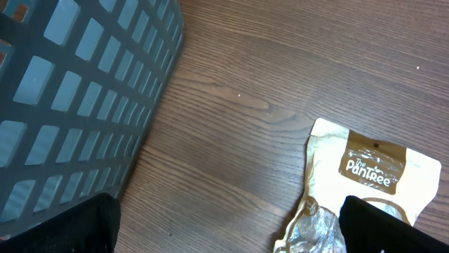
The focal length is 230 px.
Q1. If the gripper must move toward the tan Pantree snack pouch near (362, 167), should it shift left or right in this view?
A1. right

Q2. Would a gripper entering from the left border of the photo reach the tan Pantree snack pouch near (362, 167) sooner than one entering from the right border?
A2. no

